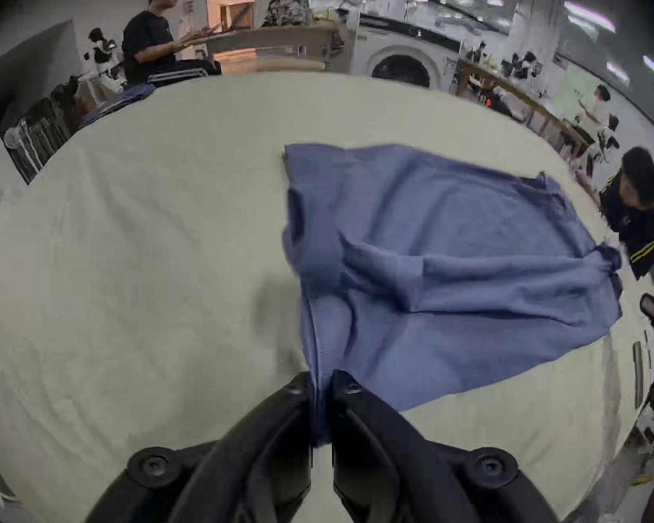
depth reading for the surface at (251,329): 15.4 centimetres
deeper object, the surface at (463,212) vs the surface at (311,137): the surface at (311,137)
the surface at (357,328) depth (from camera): 16.1 centimetres
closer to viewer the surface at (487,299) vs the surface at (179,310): the surface at (179,310)
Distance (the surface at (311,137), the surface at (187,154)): 17.8 centimetres
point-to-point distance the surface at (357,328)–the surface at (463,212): 17.8 centimetres
